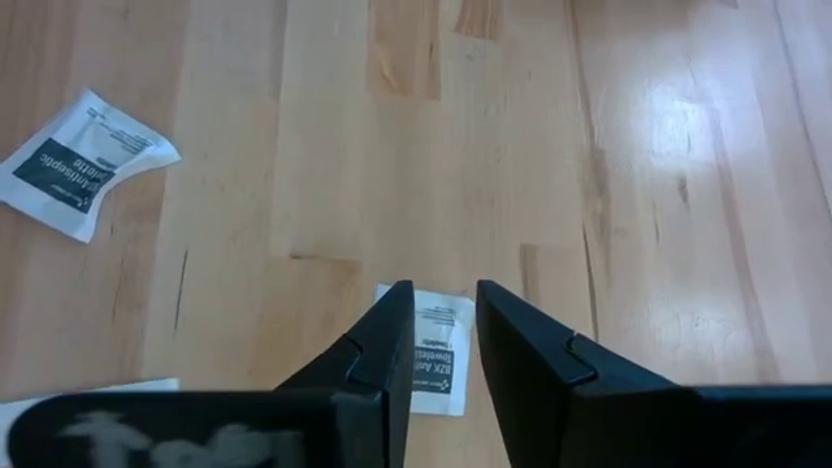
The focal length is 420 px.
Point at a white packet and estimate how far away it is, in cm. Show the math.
Position in the image: (94, 147)
Opposite edges: (30, 216), (135, 121)
Size in the image = √((135 - 30)² + (216 - 121)²) = 142 px
Actual size ≈ 5.6 cm
Depth = focal length × actual size / size in the image = 420 × 5.6 / 142 = 16.6 cm
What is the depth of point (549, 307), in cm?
23.0
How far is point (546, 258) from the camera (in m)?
0.237
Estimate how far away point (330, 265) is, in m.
0.201
